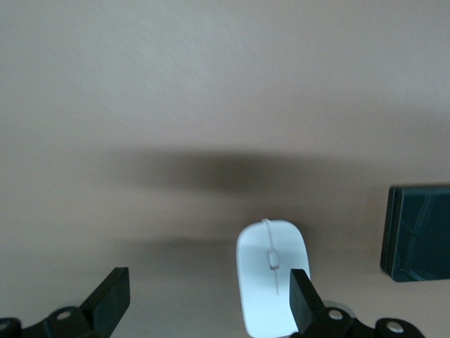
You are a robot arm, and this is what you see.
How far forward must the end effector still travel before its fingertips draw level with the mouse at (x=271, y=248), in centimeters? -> Close to 6.1 cm.
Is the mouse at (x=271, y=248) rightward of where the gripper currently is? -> Yes
